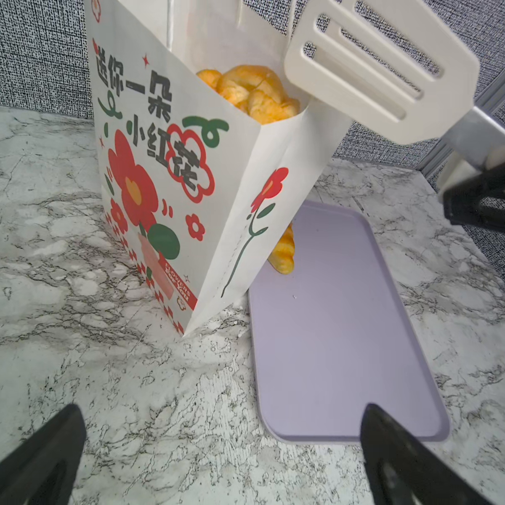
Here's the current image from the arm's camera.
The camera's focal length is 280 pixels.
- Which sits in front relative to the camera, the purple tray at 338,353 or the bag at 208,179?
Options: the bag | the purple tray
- the bag
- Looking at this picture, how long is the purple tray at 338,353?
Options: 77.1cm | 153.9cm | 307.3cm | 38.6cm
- 38.6cm
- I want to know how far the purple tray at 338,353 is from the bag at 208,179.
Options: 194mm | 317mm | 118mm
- 317mm
